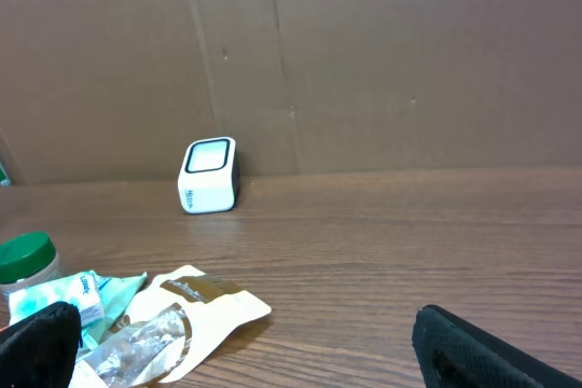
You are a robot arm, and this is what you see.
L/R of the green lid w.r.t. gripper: left
